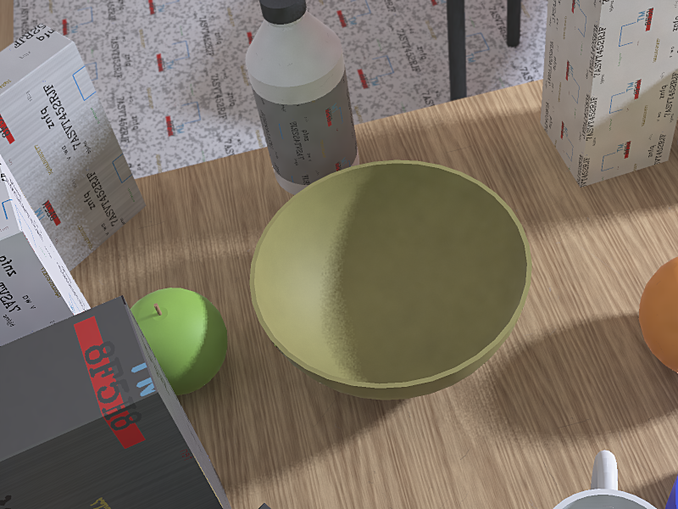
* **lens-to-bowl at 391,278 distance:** 669 mm.
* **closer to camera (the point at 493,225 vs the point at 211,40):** The point at 493,225.
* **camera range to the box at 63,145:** 650 mm.
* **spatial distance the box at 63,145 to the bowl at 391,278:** 245 mm.
